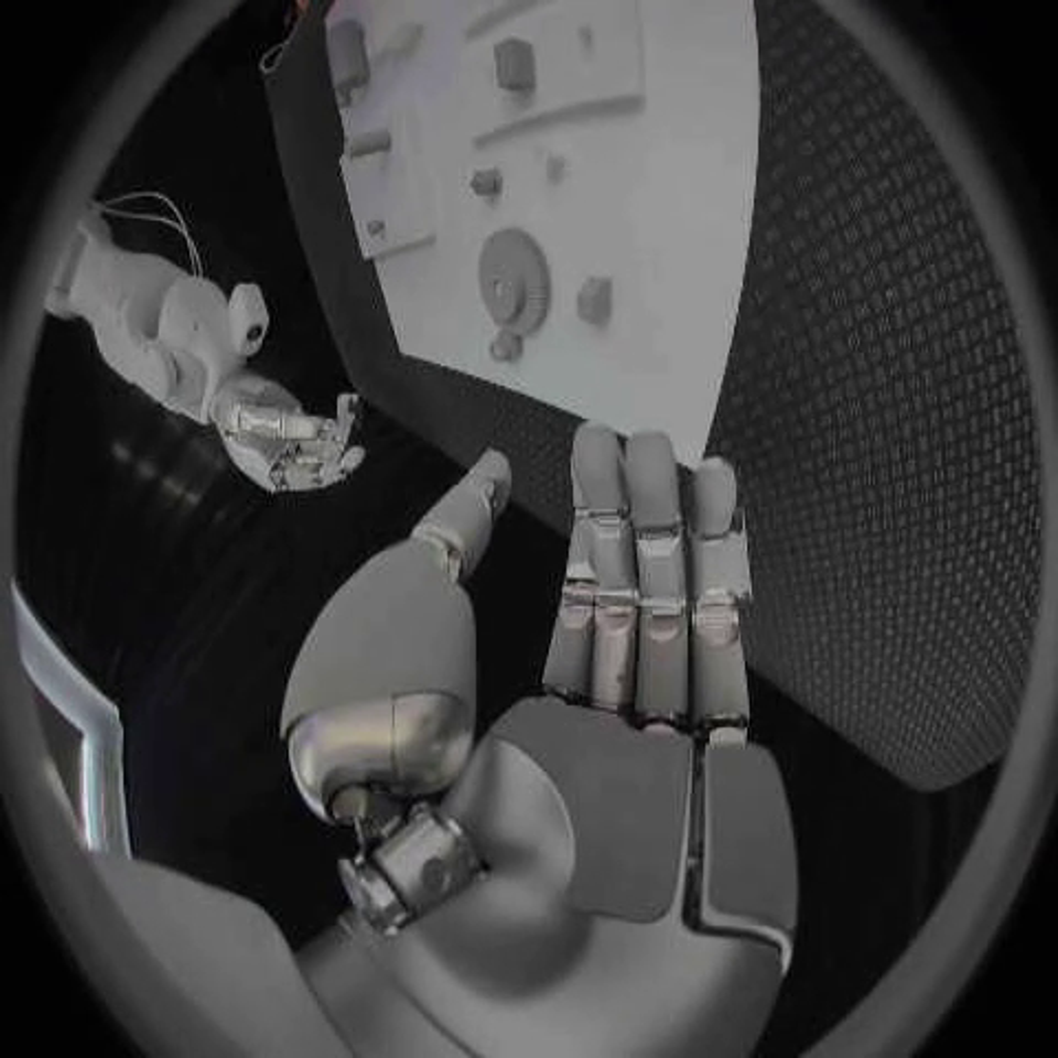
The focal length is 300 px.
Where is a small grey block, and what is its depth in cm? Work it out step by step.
Pixel: (596, 296)
Opposite edges: (595, 278), (595, 325)
Span in the image = 325 - 278 = 47 px
True span: about 2.1 cm
Distance = focal length * true span / span in the image = 300 * 2.1 / 47 = 13.4 cm
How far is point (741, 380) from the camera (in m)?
0.130
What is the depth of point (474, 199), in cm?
16.1
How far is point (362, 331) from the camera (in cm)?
42.0
